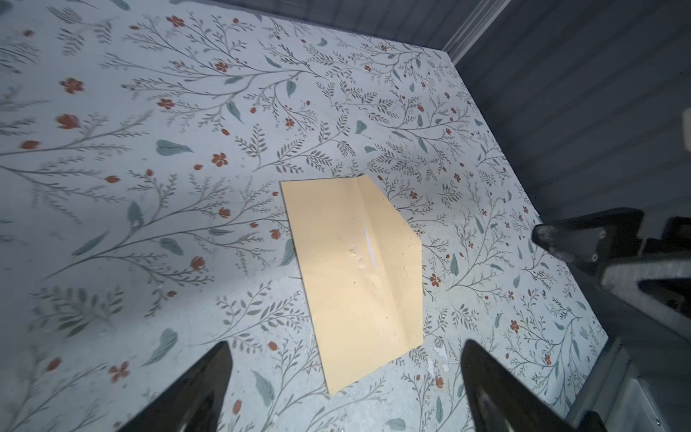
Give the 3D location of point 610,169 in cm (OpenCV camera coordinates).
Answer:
(50.9, -8.5, 46.5)

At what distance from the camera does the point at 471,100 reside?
1.962ft

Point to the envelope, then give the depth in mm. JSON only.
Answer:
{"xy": [355, 261], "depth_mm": 296}

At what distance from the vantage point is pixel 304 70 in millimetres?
382

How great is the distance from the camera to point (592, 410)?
15.42 inches

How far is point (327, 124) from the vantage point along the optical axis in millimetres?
363

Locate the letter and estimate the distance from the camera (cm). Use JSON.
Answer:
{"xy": [368, 243], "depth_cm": 31.3}

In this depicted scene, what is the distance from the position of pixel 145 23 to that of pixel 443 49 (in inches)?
25.93

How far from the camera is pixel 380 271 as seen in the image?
30.0 centimetres

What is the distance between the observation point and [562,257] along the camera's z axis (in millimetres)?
222

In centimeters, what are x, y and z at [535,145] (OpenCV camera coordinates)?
(43.7, -15.2, 55.7)

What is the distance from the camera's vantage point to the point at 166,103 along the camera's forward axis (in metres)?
0.27

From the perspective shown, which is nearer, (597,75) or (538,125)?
(597,75)

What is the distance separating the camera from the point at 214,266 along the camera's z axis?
234mm

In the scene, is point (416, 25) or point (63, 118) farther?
point (416, 25)

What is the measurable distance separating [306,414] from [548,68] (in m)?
0.72

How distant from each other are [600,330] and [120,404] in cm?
74.6

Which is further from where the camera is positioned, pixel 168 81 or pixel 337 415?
pixel 168 81

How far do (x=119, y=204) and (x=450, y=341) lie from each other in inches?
15.58
